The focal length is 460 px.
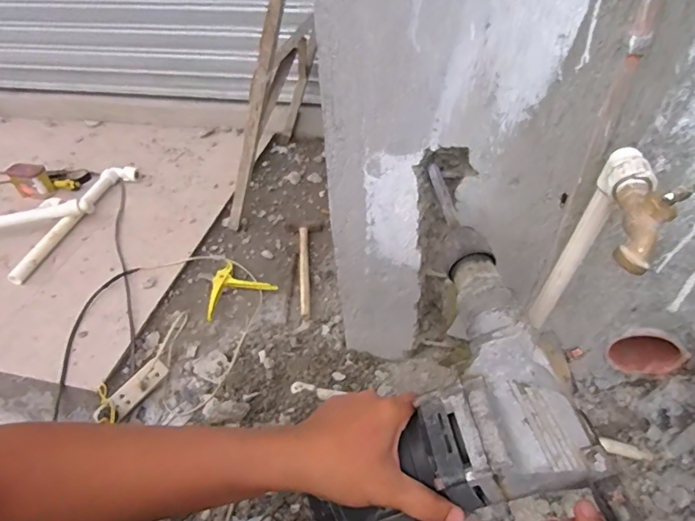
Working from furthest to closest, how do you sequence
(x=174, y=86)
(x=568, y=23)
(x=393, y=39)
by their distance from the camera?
(x=174, y=86), (x=393, y=39), (x=568, y=23)

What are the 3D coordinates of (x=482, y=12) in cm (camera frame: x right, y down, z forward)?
(13.5, -24.8, 46.5)

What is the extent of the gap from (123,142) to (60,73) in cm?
40.5

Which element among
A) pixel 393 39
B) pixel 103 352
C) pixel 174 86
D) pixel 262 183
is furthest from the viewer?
pixel 174 86

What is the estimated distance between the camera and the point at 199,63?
5.180ft

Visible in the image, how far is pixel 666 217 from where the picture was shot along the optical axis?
33.2 centimetres

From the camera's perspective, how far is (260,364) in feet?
3.07

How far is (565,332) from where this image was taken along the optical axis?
75.9 centimetres

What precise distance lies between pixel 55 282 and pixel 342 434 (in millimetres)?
1021

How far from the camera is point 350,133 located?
0.60 meters

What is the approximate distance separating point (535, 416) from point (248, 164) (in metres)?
0.90

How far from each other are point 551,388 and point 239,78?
151.0 cm

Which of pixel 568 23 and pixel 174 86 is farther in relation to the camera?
pixel 174 86

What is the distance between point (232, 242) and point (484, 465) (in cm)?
99.8

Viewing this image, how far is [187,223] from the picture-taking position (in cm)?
124.8

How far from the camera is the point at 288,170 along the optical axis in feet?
4.86

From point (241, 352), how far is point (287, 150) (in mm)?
834

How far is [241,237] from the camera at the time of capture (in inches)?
49.29

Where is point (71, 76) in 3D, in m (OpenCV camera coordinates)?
(-1.003, -0.669, 1.692)

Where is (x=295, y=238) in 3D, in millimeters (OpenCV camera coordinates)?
(-136, -58, 1219)

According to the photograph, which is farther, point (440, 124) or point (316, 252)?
point (316, 252)

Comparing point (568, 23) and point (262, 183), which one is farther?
point (262, 183)

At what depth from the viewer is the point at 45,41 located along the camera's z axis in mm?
1638
